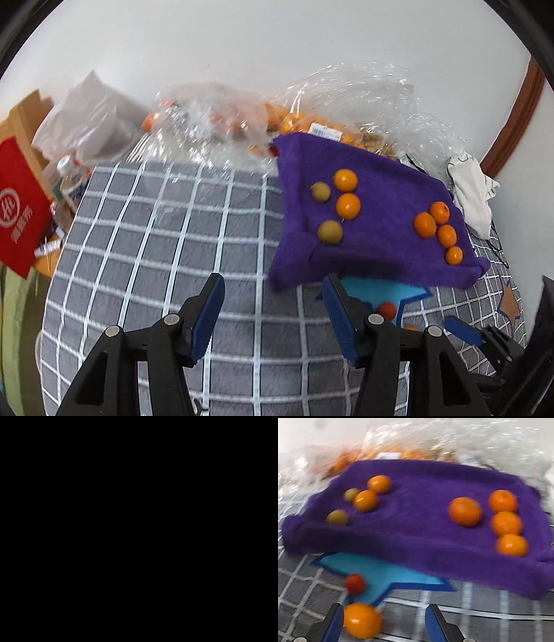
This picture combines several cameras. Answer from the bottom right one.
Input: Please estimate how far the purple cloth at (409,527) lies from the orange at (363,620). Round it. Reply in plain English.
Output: Straight-line distance, the purple cloth at (409,527) to the orange at (363,620): 14 centimeters.
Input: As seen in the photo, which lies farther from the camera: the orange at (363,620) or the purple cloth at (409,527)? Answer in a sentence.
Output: Comparing the orange at (363,620) with the purple cloth at (409,527), the object at greater depth is the purple cloth.
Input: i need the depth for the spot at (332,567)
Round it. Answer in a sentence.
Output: The depth of the spot at (332,567) is 20 centimeters.
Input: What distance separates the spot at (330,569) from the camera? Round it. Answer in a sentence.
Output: Relative to the camera, the spot at (330,569) sits at a depth of 19 centimeters.
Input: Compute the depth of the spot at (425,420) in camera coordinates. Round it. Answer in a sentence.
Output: The camera is separated from the spot at (425,420) by 37 centimeters.
